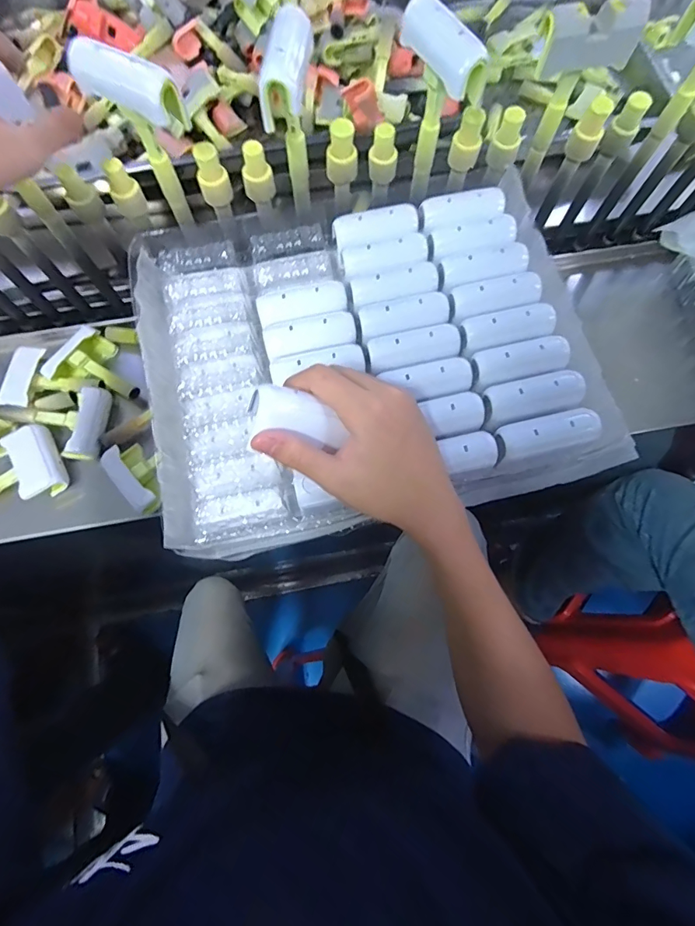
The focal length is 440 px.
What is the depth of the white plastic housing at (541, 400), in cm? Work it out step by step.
Opposite edges: (487, 411), (585, 383)
True size ≈ 8.1 cm
Size in the image = √((585 − 487)² + (411 − 383)²) = 102 px
Distance from the camera = focal length × true size ÷ size in the image = 440 × 8.1 ÷ 102 = 34.9 cm
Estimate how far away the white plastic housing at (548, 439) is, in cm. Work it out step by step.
Opposite edges: (500, 446), (601, 422)
True size ≈ 8.2 cm
Size in the image = √((601 − 500)² + (446 − 422)²) = 104 px
Distance from the camera = focal length × true size ÷ size in the image = 440 × 8.2 ÷ 104 = 34.7 cm
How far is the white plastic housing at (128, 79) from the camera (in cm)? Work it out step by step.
Opposite edges: (65, 60), (189, 117)
True size ≈ 9.3 cm
Size in the image = √((189 − 65)² + (117 − 60)²) = 136 px
Distance from the camera = focal length × true size ÷ size in the image = 440 × 9.3 ÷ 136 = 30.1 cm
